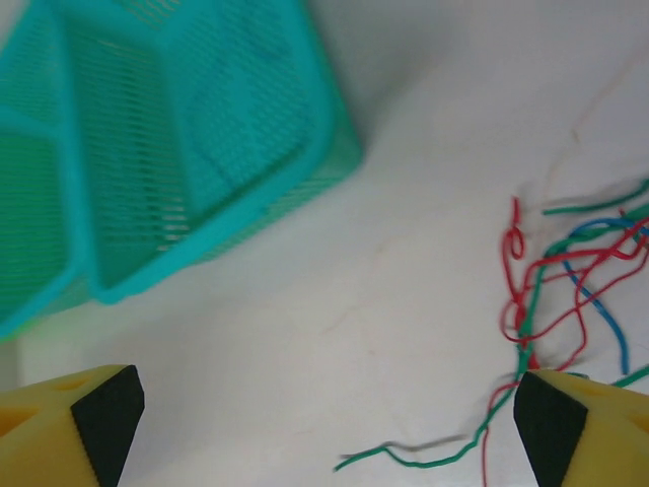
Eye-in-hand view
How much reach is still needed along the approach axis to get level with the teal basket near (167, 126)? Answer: 37.2 cm
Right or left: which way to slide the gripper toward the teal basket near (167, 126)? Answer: left
